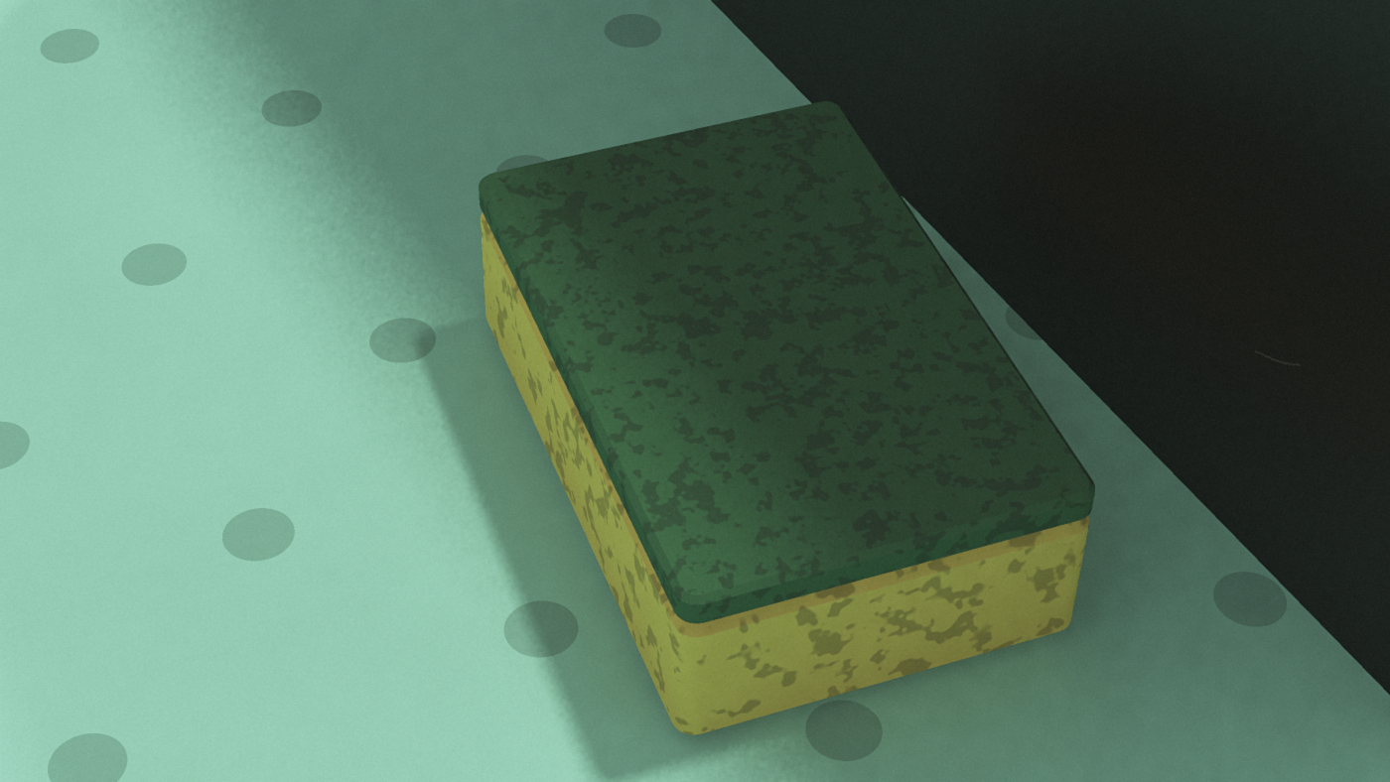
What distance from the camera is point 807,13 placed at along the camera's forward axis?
47.0cm

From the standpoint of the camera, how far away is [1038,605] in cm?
37.6

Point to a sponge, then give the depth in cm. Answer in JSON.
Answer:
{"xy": [777, 414], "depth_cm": 37.3}

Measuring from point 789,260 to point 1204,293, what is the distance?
6.6cm

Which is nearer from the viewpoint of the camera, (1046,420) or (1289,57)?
(1289,57)

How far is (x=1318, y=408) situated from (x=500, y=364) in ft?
0.46

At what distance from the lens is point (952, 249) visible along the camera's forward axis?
0.45 m

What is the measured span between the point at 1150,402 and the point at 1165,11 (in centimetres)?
7.2

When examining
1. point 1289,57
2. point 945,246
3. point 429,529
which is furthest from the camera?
point 945,246

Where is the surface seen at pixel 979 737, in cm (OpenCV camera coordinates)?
(4.3, 5.2, 37.0)

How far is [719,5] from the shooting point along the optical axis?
50.3 cm

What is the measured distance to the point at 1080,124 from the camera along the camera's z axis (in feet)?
1.31

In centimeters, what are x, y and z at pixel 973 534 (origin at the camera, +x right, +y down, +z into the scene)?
(4.0, 2.1, 35.8)

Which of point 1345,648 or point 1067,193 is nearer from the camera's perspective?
point 1345,648

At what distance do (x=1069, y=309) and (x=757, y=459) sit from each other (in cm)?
8.2

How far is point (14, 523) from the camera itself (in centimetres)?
39.8

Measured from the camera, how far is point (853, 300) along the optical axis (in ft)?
1.28

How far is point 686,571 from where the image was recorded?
1.147 ft
